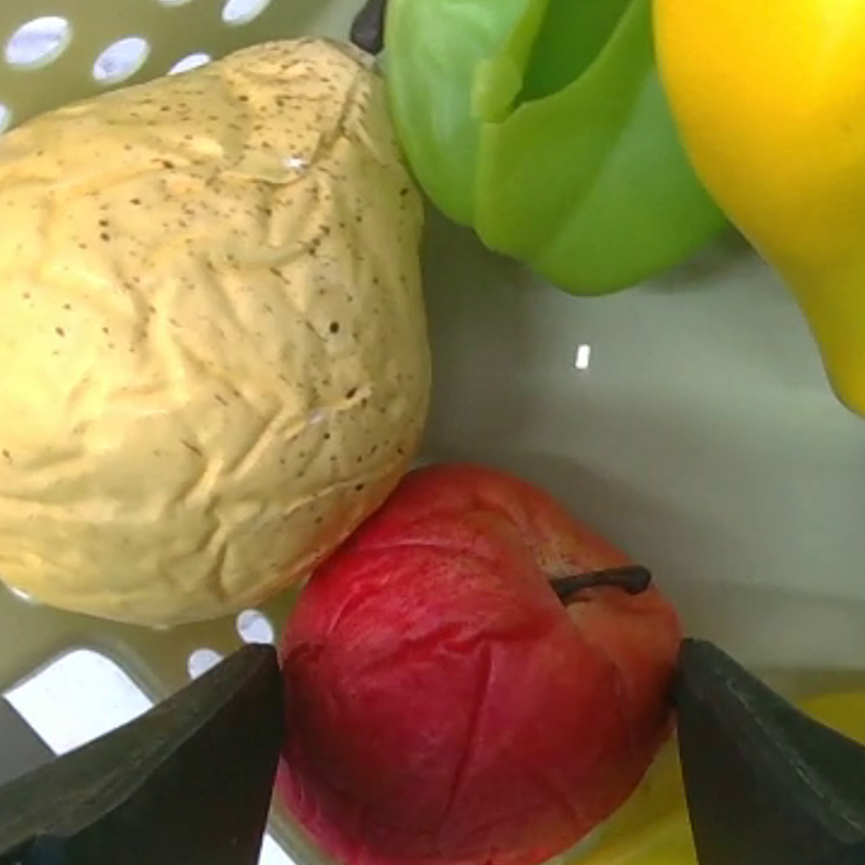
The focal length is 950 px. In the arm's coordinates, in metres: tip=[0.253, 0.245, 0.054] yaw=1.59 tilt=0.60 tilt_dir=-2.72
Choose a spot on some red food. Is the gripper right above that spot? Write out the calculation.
Red food: pixel (478, 716)
Spot straight below the gripper: (481, 665)
Offset right in the image ≈ 0.007 m
Offset up in the image ≈ 0.006 m, after correcting for the viewing angle (in raw pixels, the point is below the landing spot)
Image right, in the arm's axes = (cos(yaw), sin(yaw)) = (cos(1.59), sin(1.59)) = (-0.019, 1.000)
Image up, in the arm's axes = (-sin(yaw), cos(yaw)) = (-1.000, -0.019)
Move = offset right · image right + offset up · image up = 0.007 · (-0.019, 1.000) + 0.006 · (-1.000, -0.019) = (-0.006, 0.007) m
Goal = tip + move = (0.253, 0.245) + (-0.006, 0.007) = (0.247, 0.252) m
Length of the move = √((-0.006)² + 0.007²) = 0.009 m
Lined up (within 0.02 m)? 0.009 < 0.02, so yes
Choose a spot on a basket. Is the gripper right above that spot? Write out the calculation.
Basket: pixel (671, 408)
Spot straight below the gripper: (481, 665)
Offset right in the image ≈ 0.025 m
Offset up in the image ≈ 0.036 m
Image right, in the arm's axes = (cos(yaw), sin(yaw)) = (cos(1.59), sin(1.59)) = (-0.019, 1.000)
Image up, in the arm's axes = (-sin(yaw), cos(yaw)) = (-1.000, -0.019)
Move = offset right · image right + offset up · image up = 0.025 · (-0.019, 1.000) + 0.036 · (-1.000, -0.019) = (-0.036, 0.024) m
Goal = tip + move = (0.253, 0.245) + (-0.036, 0.024) = (0.217, 0.269) m
Length of the move = √((-0.036)² + 0.024²) = 0.043 m
Lined up (within 0.02 m)? 0.043 ≥ 0.02, so no
